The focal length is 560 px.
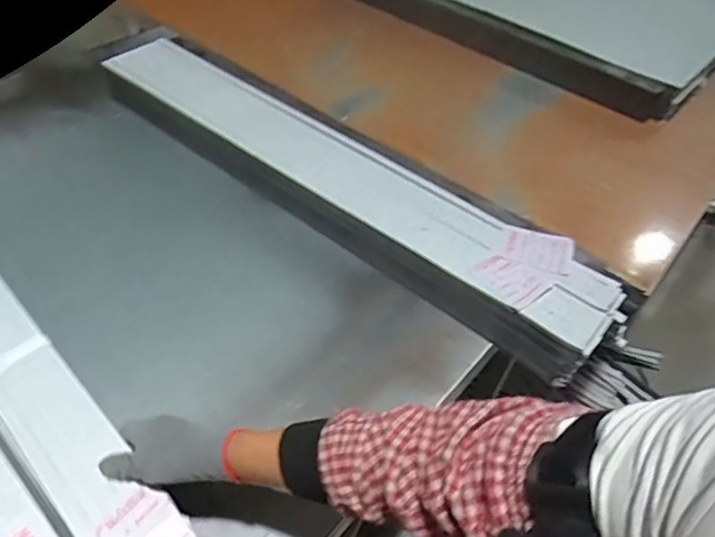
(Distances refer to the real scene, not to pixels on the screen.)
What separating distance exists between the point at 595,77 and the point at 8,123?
117.4 cm

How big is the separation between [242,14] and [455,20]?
2.285ft

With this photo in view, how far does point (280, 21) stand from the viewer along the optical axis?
1567 millimetres

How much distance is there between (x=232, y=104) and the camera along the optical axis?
38.94 inches

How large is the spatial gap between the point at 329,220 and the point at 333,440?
1.597 ft

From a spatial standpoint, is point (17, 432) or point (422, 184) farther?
point (422, 184)

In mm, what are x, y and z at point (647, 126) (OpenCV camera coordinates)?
(634, -311, 1218)

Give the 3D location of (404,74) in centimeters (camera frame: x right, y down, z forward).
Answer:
(11.6, -47.5, 136.1)

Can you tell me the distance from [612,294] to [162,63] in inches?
34.43

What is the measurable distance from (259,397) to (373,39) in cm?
99.1

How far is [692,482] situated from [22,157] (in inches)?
44.82

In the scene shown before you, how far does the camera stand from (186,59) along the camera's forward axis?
1048 millimetres

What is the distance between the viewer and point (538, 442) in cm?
30.8

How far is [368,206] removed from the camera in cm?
81.9

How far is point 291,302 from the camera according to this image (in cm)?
80.9

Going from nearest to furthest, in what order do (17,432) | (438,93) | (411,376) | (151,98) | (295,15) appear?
(17,432) < (411,376) < (151,98) < (438,93) < (295,15)

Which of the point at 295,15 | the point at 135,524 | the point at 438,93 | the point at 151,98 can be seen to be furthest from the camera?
the point at 295,15

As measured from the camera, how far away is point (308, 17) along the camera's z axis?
58.99 inches

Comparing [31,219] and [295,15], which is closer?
[31,219]

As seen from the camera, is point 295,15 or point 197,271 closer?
point 197,271

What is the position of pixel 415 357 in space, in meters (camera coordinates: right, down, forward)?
(0.079, 0.121, 0.758)

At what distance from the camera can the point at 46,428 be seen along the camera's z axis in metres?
0.573

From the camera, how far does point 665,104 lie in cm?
115.9
